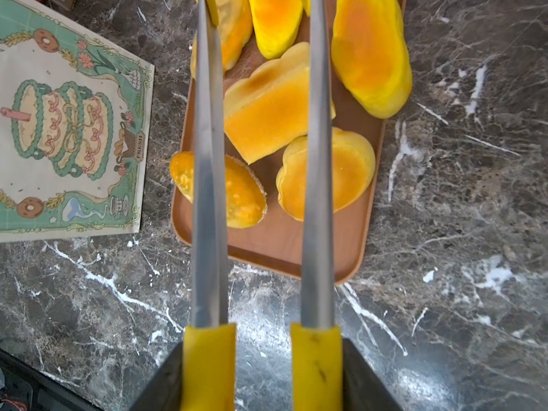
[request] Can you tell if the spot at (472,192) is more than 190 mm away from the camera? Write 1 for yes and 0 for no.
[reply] 1
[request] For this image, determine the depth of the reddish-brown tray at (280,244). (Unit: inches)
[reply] About 11.8 in.
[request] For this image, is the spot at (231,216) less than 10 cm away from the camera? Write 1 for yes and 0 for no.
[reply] 0
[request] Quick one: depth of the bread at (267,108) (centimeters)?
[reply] About 23.0 cm.
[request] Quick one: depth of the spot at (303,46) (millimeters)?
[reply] About 246 mm.
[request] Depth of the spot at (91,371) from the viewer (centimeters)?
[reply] About 40.3 cm.
